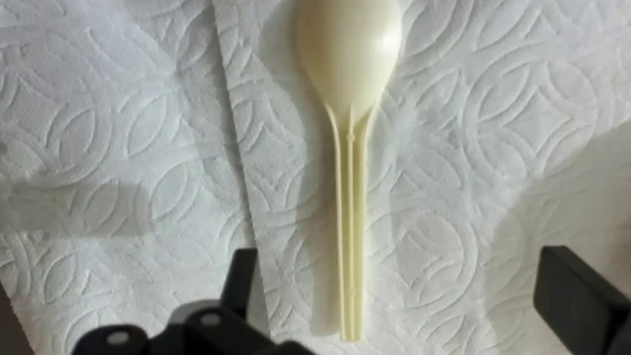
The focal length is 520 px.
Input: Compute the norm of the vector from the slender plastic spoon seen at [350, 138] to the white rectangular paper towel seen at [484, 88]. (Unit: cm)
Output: 5.3 centimetres
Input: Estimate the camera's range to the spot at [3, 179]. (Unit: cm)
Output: 19.8 centimetres
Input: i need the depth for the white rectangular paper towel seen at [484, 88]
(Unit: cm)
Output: 19.7 centimetres
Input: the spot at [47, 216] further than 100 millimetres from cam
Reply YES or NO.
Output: YES
